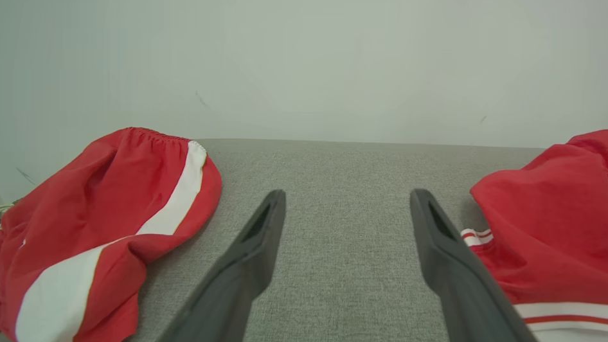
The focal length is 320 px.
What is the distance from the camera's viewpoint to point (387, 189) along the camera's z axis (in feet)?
1.05

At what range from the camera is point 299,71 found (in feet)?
1.92

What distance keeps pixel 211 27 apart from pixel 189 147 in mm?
311

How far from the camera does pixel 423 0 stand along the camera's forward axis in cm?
51.3

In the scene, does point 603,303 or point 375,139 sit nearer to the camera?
point 603,303

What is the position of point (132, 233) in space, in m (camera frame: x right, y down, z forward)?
(-0.141, 0.051, 0.276)

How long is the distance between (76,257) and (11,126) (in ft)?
2.23

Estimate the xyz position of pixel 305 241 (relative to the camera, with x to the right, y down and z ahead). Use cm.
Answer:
(0.2, 5.8, 26.0)

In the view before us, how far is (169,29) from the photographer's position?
57.9 cm

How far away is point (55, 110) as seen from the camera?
0.67 meters

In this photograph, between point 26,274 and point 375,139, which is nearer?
point 26,274

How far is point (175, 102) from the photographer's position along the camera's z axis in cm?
63.5

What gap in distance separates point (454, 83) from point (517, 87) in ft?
0.41

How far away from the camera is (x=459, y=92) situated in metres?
0.57

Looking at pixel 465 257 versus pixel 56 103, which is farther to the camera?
pixel 56 103

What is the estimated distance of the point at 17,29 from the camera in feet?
1.99

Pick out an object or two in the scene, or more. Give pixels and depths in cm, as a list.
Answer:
- striped garment (99, 229): 26.4 cm

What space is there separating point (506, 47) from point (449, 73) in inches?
4.34
